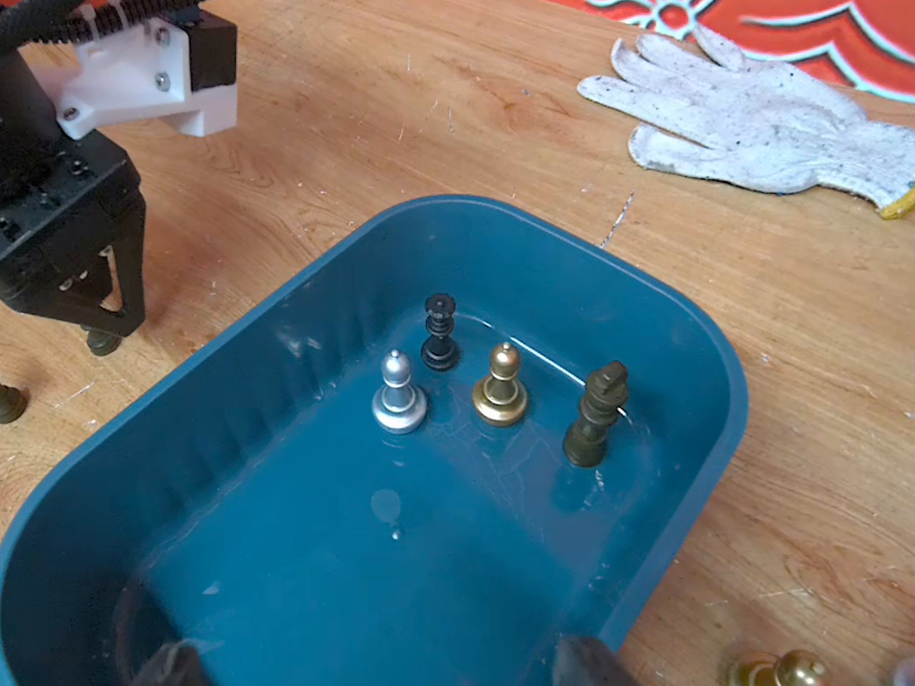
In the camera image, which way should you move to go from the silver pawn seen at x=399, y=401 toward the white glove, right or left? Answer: right
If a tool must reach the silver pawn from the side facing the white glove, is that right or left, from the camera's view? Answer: right
